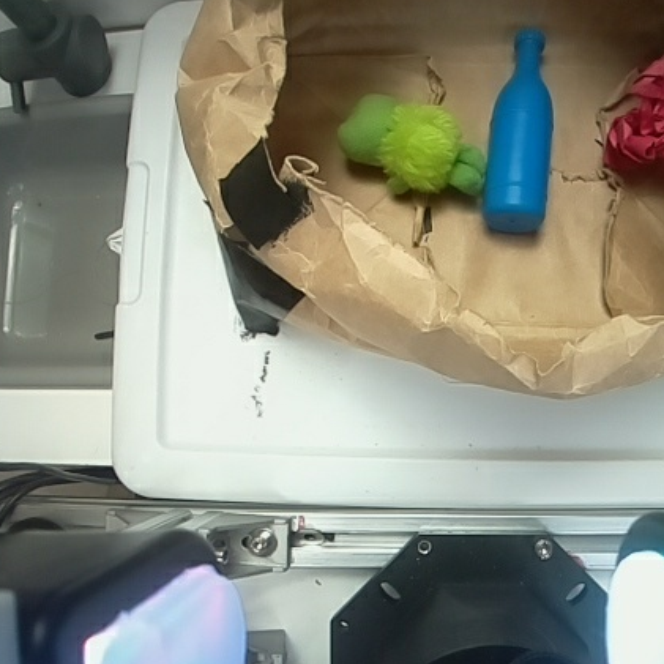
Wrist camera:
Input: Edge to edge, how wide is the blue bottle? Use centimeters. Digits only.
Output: 3.3
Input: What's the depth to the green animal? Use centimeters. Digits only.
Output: 24.5
